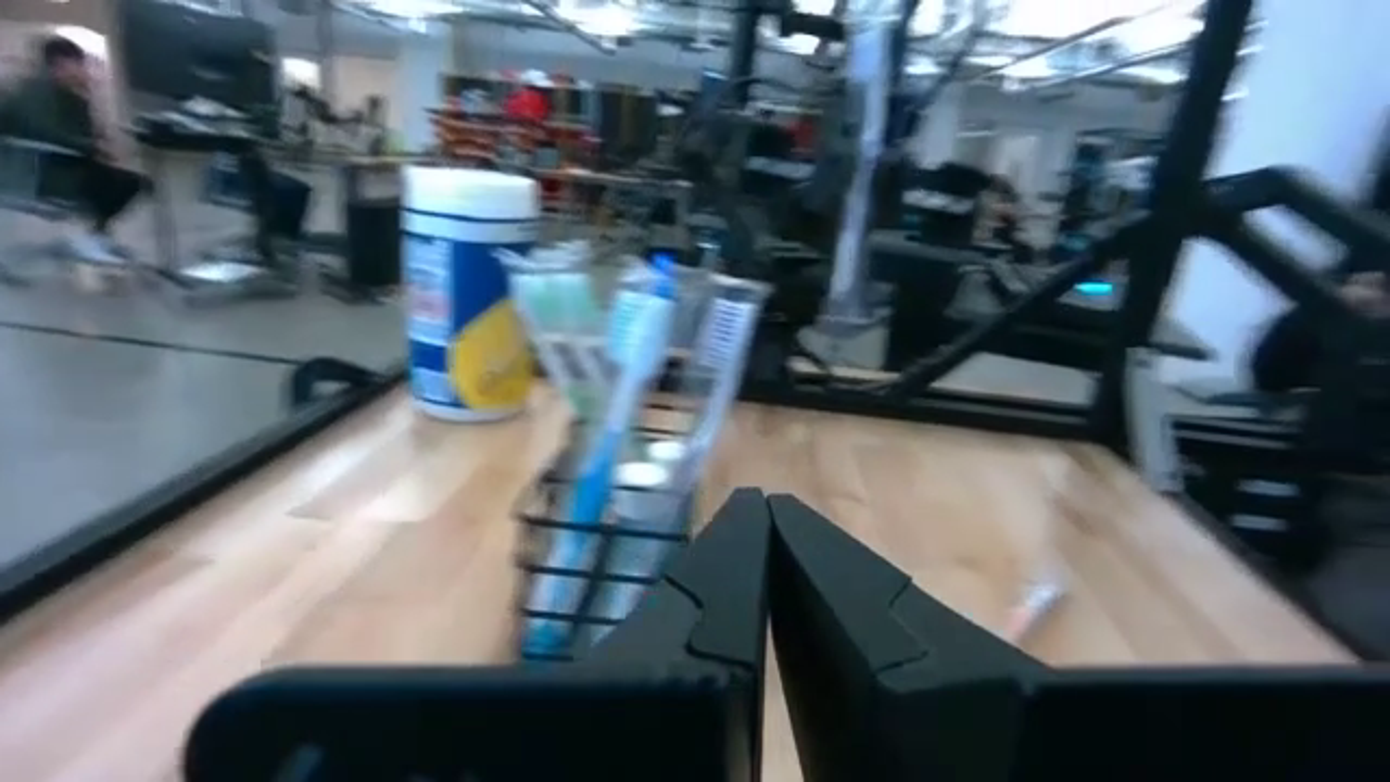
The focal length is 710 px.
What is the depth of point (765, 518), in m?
0.10
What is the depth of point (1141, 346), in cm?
77.3
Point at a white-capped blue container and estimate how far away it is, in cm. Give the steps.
Location: (470, 209)
Edge pixels: (471, 170), (471, 420)
Size in the image = 420 - 170 = 250 px
Actual size: about 23.3 cm
Distance from the camera = focal length * actual size / size in the image = 710 * 23.3 / 250 = 66.2 cm
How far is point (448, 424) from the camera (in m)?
0.68
